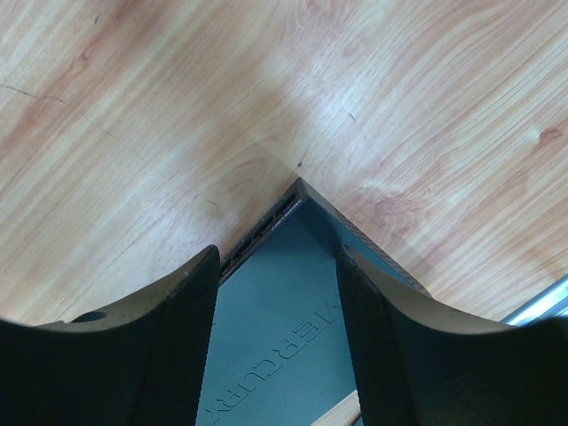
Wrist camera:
Estimate the distance between the camera and the switch at <284, 347>. Report lengths in centimeters.
Approx. 16.9cm.

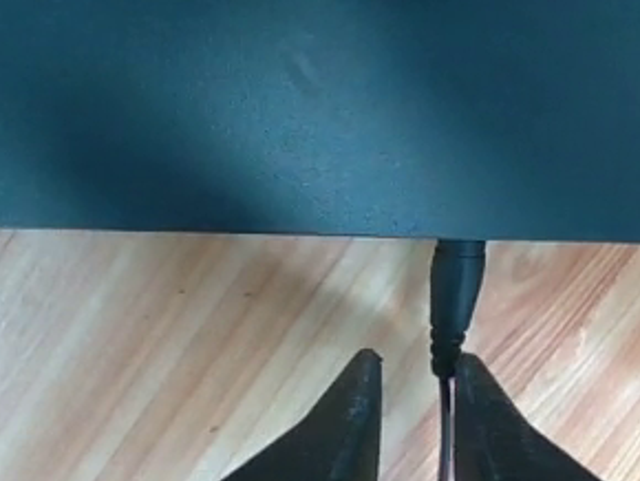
Estimate the distance between the camera and the switch at <188, 18>. Report lengths in centimeters.
Approx. 11.5cm.

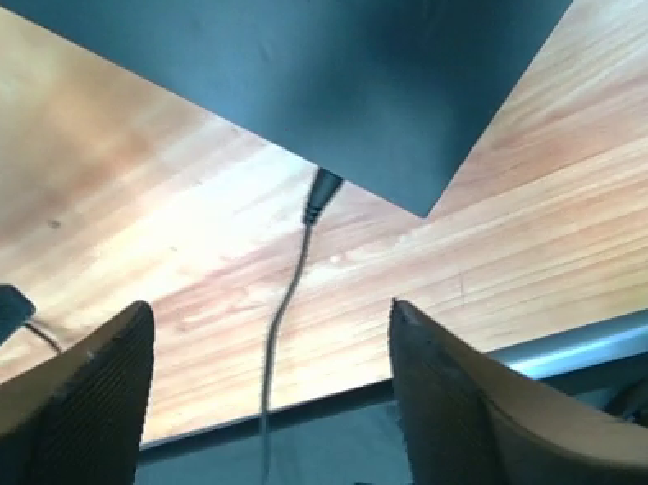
Estimate the distance between the camera and the thin black lead at <273, 338>. Report lengths in centimeters.
Approx. 25.2cm.

